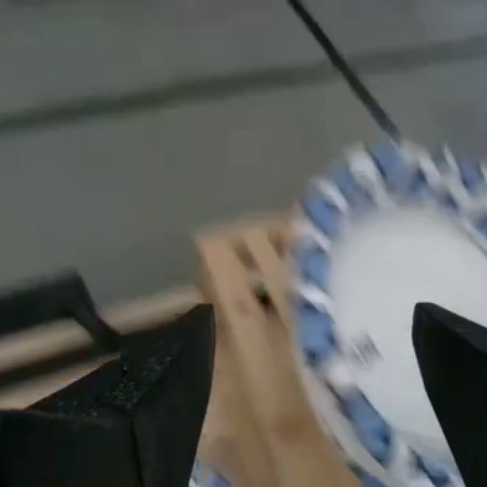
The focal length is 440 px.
[request] Would you need to slide right to line up with the patterned dish at (394,180)?
A: No
B: Yes
[reply] B
[request] In gripper-forward terms, how far away is the patterned dish at (394,180) from the tips?
A: 155 mm
B: 241 mm
C: 100 mm
[reply] A
[request] To aim straight at the patterned dish at (394,180), how far up or down in the gripper's own frame should the gripper travel?
[reply] up 5 mm
